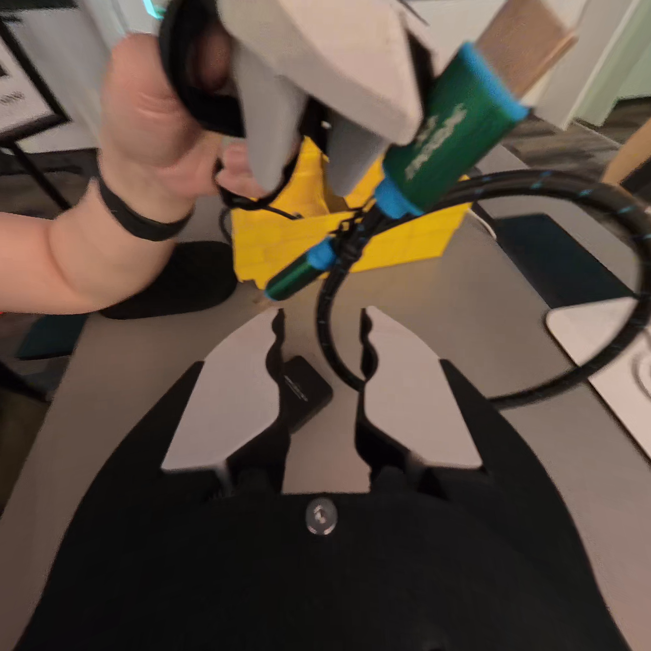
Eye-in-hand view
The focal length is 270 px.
Operator: For the surface at column 558, row 111 and the surface at column 649, row 427, how much farther from the camera is the first, in cm? Roughly is fine.
Robot: 215 cm
Operator: Estimate depth: the surface at column 589, row 22. (in cm) Roughly is fine.
Robot: 207 cm
Operator: Find the distance between the surface at column 461, row 411 and the camera. (in cm) Roughly is fine.
Robot: 8 cm
Operator: Estimate the real-world distance between the surface at column 461, row 411 and the surface at column 649, row 427. (in cm) Roughly is fine.
Robot: 32 cm
Operator: How far from the camera would you say the surface at column 392, row 250 is, in cm? Roughly is fine.
Robot: 36 cm
